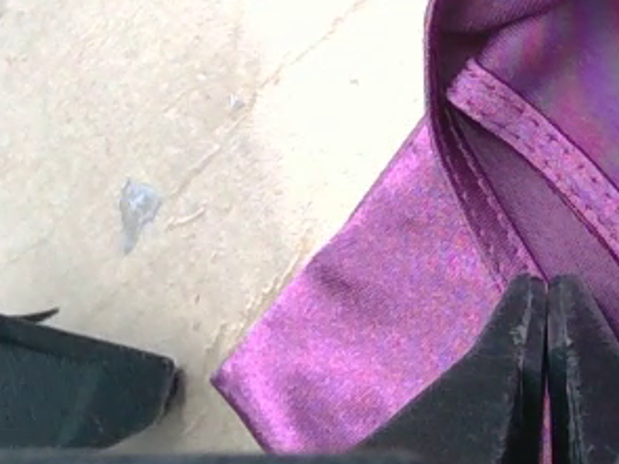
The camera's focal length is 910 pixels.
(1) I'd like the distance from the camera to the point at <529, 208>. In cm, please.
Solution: about 15.2 centimeters
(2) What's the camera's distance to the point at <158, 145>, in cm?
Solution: about 24.1 centimeters
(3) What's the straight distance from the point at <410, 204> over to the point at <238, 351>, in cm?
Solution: about 4.7 centimeters
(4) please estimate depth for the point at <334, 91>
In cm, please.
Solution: about 19.8 centimeters
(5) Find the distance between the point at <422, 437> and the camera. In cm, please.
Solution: about 8.3 centimeters
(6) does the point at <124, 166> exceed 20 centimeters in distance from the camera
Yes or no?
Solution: yes
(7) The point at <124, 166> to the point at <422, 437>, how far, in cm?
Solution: about 18.0 centimeters
